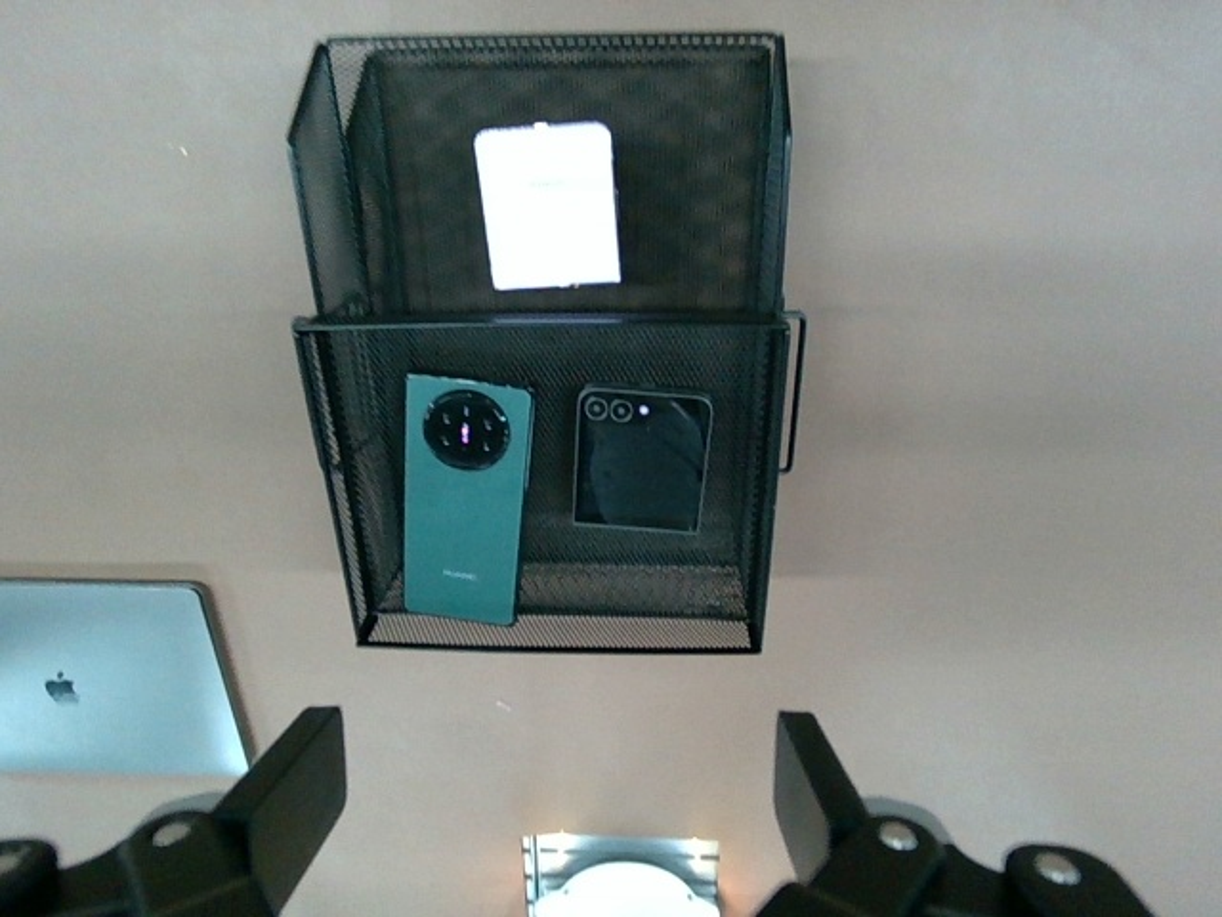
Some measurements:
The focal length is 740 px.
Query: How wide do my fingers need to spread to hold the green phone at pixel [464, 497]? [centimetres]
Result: I'd put it at 7.0 centimetres.
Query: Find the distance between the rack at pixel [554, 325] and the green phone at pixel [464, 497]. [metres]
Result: About 0.118 metres, straight-line.
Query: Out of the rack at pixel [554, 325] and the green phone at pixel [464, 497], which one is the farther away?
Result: That would be the green phone.
